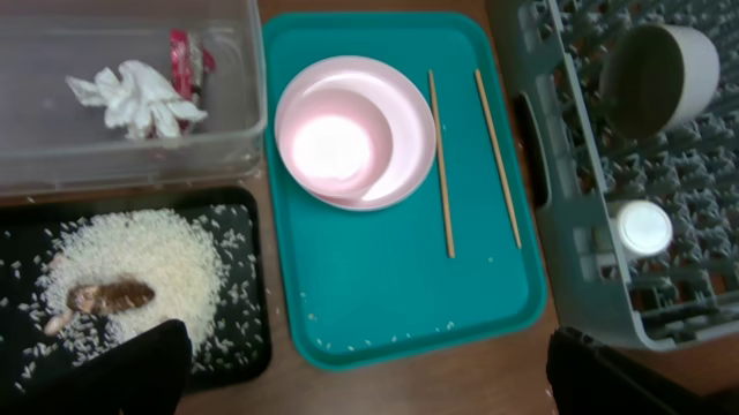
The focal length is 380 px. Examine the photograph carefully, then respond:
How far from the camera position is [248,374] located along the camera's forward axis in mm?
376

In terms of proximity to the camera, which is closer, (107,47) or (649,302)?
(107,47)

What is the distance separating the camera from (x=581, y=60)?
1.590 ft

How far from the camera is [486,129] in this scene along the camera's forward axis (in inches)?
19.23

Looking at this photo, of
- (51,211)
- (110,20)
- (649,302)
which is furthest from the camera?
(649,302)

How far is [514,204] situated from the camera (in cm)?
47.5

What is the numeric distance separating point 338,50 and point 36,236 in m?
0.378

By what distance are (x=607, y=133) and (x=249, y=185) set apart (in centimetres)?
44.4

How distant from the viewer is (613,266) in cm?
38.7

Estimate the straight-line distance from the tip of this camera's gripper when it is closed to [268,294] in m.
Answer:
0.322

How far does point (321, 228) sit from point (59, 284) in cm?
25.6

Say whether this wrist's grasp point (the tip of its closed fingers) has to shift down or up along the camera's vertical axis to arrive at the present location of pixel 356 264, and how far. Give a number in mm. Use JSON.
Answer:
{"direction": "down", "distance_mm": 29}

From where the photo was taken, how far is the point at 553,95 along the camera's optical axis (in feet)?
1.462

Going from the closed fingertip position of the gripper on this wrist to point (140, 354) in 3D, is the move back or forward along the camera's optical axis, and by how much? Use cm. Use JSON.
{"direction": "back", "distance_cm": 2.0}

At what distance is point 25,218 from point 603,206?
0.575m

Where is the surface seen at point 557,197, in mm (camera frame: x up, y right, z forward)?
(13, 224, 447)

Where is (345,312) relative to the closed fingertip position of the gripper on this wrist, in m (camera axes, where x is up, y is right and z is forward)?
(-0.080, -0.026, 0.312)

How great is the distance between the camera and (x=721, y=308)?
1.439 ft

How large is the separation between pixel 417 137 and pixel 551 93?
0.555ft

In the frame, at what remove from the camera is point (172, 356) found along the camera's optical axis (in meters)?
0.087

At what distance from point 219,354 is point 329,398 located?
121 millimetres

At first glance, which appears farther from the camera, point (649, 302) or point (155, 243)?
point (649, 302)

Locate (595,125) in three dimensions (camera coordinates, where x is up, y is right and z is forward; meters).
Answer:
(0.108, 0.291, 0.481)

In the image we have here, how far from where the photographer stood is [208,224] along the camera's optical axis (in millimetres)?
393

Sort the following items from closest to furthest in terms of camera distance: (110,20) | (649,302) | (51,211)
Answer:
(51,211)
(110,20)
(649,302)

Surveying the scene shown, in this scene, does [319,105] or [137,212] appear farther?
[319,105]

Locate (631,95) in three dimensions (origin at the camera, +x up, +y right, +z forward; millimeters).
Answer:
(127, 292, 416)
